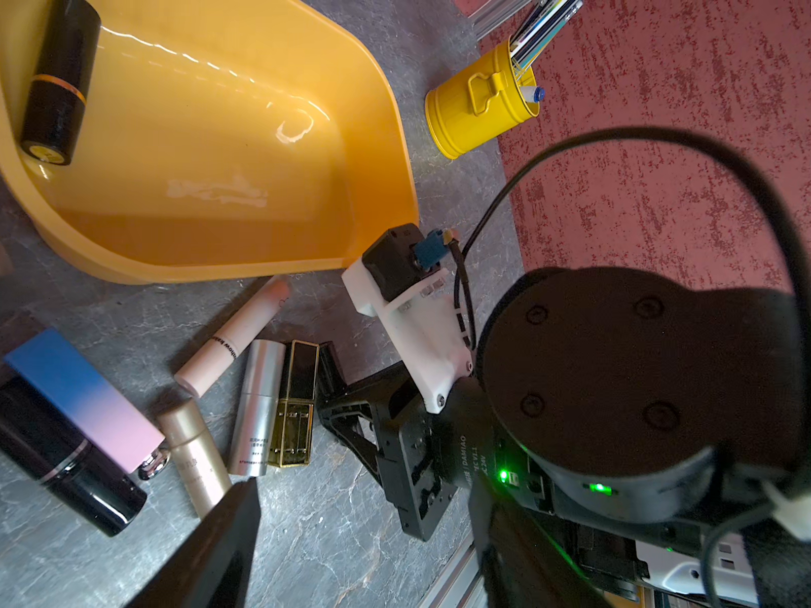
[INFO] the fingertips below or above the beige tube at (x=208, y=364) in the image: Below.
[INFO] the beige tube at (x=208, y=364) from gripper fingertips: 5 inches.
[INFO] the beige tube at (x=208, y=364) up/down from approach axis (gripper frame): 1 inch down.
